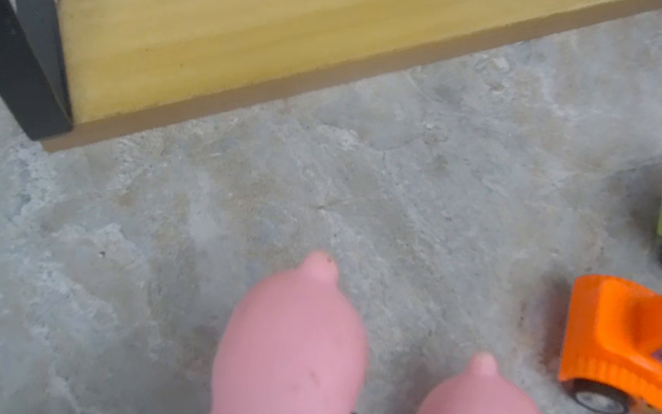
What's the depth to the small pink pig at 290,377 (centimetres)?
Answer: 8.4 centimetres
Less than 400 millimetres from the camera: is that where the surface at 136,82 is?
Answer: yes
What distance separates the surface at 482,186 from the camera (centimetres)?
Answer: 17.7 centimetres
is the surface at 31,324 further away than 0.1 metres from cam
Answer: yes
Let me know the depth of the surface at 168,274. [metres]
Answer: 0.148 metres
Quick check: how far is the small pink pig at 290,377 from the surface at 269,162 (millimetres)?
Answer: 95 millimetres
